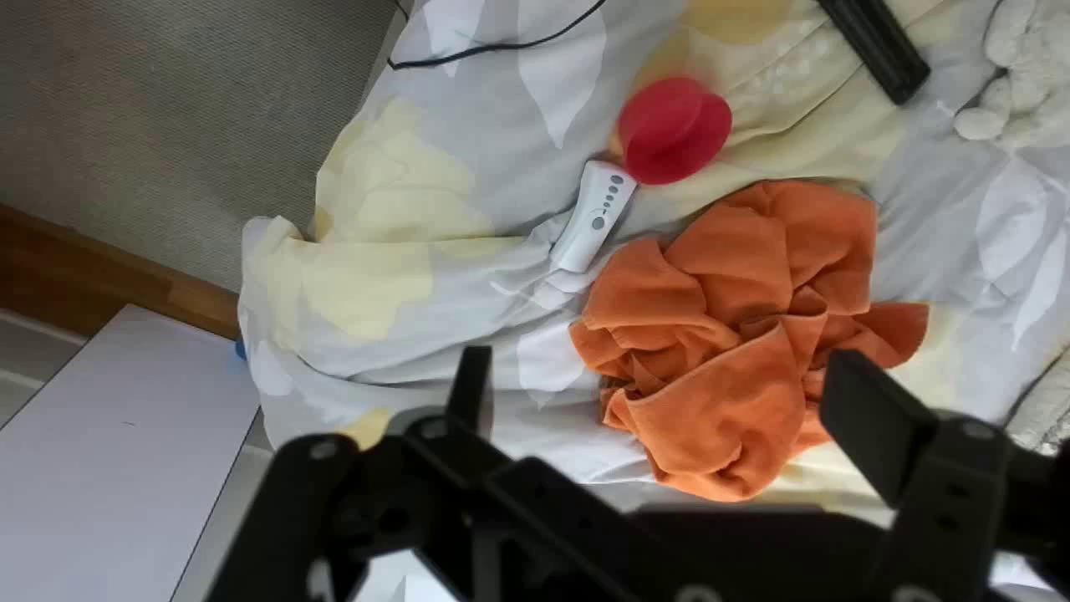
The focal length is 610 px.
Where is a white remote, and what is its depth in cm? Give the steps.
Location: (607, 185)
Endpoints: (572, 271), (615, 164)
Span in pixels = √((615 - 572)² + (271 - 164)²) = 115 px
Actual span ≈ 13.0 cm
Distance = focal length × actual span / span in pixels = 610 × 13.0 / 115 = 69.0 cm
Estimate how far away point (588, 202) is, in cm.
67.8
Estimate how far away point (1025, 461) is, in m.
0.11
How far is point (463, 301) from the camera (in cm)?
68.6
